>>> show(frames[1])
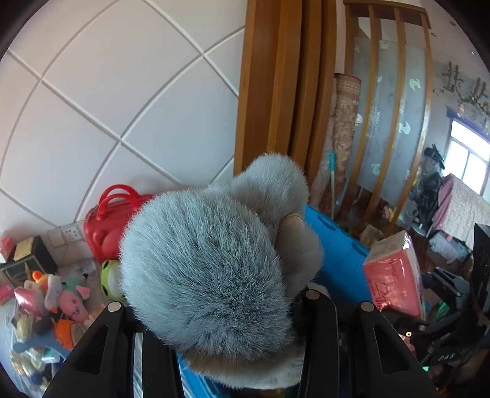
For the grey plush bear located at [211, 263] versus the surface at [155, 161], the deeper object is the surface at [155, 161].
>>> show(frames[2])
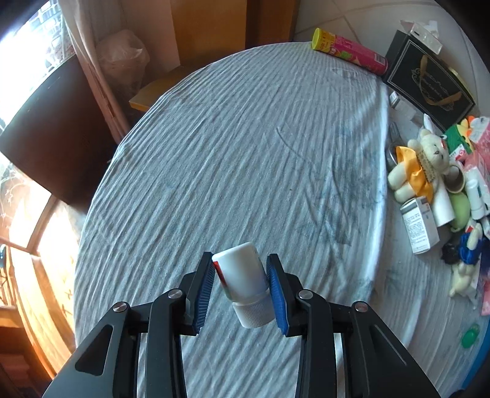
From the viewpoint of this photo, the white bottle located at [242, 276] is 10.0 cm away.
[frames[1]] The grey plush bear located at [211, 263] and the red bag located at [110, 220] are 58.9 cm apart.
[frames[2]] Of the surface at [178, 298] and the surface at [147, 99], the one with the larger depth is the surface at [147, 99].
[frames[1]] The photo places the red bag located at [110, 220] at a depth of 48.7 cm.
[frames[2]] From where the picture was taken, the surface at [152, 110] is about 21.7 cm away.
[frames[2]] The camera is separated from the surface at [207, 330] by 12.9 cm.
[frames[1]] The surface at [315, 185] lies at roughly 101.4 cm from the camera.
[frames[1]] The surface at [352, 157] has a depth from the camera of 115.4 cm.
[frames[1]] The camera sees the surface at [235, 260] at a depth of 5.7 cm.
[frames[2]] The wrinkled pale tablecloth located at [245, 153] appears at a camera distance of 19.0 cm.
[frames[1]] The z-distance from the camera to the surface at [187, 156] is 69.8 cm.
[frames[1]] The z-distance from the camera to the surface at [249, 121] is 64.1 cm.
